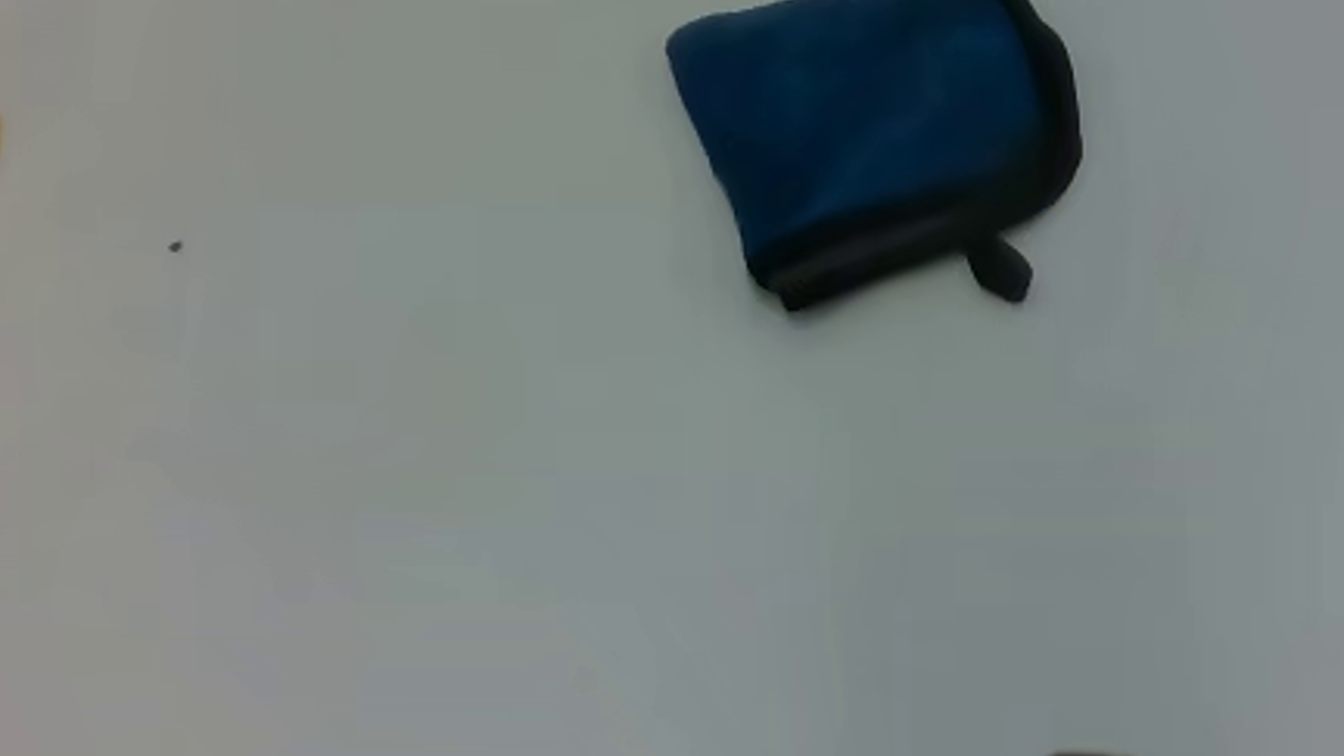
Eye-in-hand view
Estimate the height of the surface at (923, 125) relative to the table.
18 mm

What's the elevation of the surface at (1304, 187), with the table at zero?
0 mm

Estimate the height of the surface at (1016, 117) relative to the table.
15 mm

